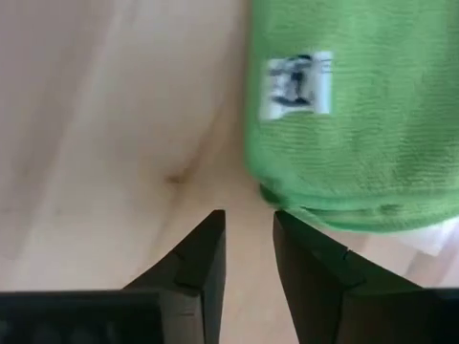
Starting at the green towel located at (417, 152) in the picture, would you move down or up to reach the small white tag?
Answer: up
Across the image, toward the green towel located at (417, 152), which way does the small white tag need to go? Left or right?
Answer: right
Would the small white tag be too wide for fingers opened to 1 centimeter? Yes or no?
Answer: yes
